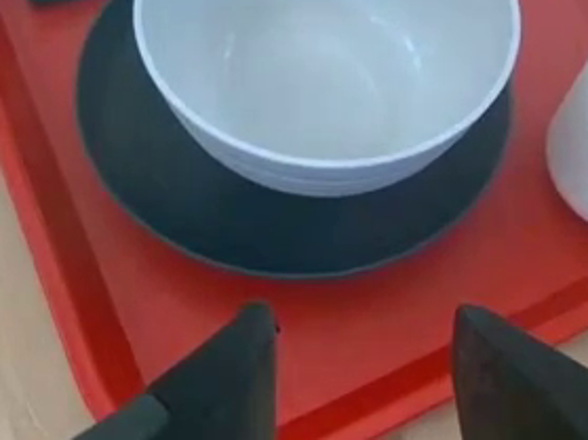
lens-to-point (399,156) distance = 237 mm
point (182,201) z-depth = 295 mm
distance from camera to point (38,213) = 290 mm
